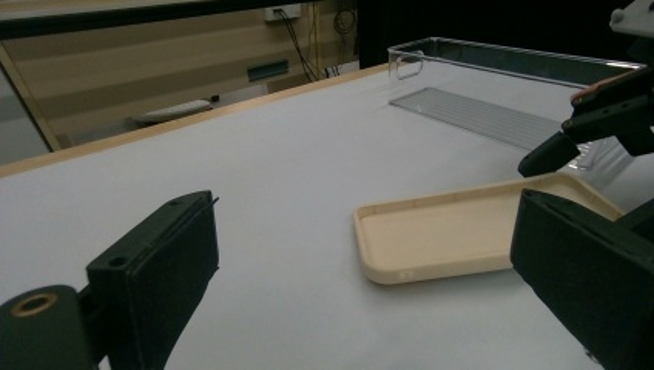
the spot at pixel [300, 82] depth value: 173 cm.
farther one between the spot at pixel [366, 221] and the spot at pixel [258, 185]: The spot at pixel [258, 185].
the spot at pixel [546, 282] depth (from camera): 8 cm.
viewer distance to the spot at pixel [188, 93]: 142 cm.
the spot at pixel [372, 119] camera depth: 42 cm.
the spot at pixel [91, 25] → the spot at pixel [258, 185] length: 92 cm.
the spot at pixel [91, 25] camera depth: 89 cm.
